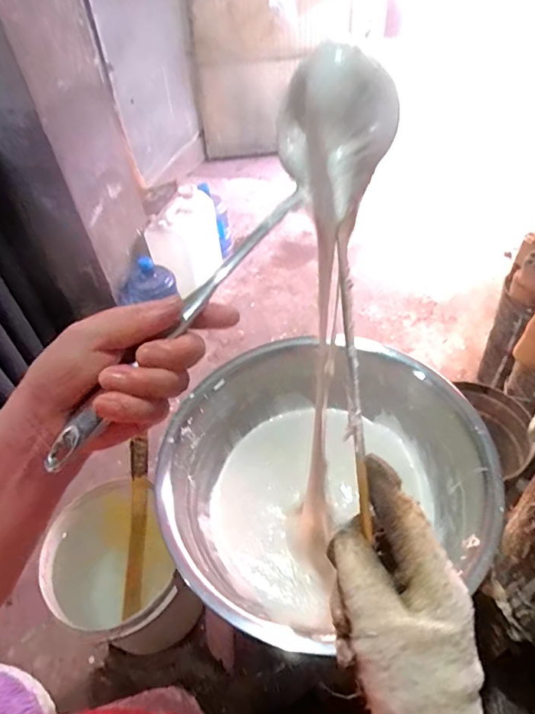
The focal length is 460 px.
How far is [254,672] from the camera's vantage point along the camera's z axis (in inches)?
47.72

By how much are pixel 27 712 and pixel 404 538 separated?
21.5cm

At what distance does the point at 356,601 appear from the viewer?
0.852 feet

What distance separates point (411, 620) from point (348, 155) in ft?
1.01

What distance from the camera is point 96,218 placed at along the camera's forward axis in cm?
201.5

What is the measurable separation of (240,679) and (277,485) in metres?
0.64

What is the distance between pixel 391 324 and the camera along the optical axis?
2145mm

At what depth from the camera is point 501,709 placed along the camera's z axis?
114.4 cm

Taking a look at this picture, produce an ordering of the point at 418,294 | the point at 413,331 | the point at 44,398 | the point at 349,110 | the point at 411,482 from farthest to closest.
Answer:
1. the point at 418,294
2. the point at 413,331
3. the point at 411,482
4. the point at 349,110
5. the point at 44,398

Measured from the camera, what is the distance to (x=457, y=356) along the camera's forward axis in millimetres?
2008

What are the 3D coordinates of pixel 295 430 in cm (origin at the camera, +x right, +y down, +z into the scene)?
(6.2, 16.4, 102.1)

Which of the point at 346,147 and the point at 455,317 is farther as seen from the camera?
the point at 455,317

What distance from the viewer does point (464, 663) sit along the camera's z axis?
0.24 m

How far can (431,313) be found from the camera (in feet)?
7.37

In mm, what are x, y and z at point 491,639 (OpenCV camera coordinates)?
(493, 623, 1008)

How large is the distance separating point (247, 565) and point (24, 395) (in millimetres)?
668

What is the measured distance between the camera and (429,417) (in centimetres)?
91.3

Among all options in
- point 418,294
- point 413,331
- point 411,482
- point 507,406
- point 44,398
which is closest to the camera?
point 44,398

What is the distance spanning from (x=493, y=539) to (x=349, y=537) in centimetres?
50.4

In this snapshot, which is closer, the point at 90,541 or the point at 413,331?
the point at 90,541

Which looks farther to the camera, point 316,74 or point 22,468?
point 316,74

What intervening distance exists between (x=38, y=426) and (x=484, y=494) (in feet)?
2.25

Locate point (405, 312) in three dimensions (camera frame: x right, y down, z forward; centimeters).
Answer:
(66.5, -21.3, 221.8)
